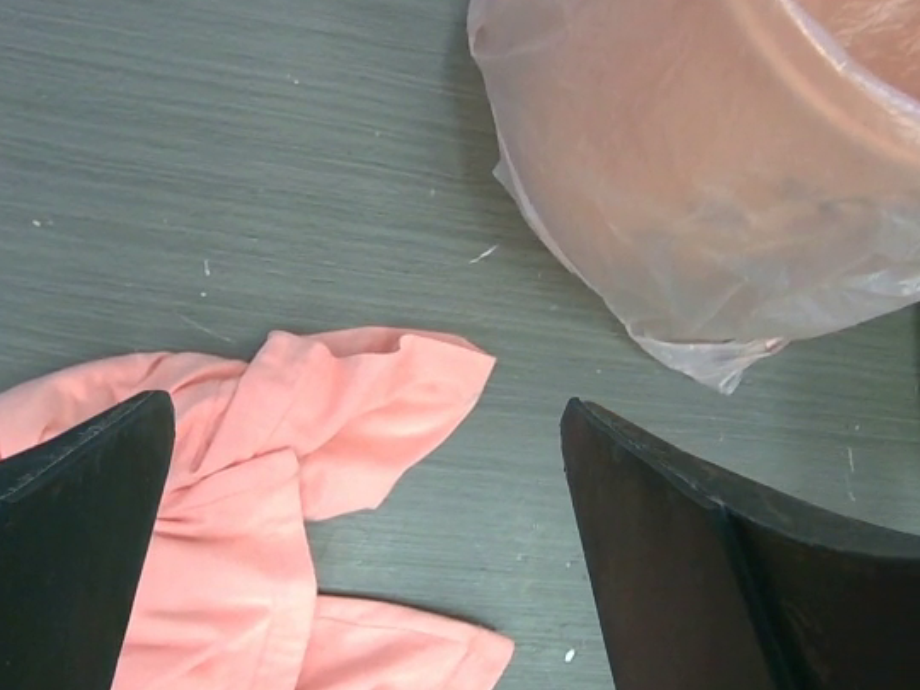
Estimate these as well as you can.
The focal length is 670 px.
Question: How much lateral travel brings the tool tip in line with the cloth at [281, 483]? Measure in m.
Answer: 0.051 left

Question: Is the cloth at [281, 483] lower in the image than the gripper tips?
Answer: yes

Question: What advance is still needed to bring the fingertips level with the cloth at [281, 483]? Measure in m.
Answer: 0.091

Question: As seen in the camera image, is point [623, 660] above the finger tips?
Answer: no

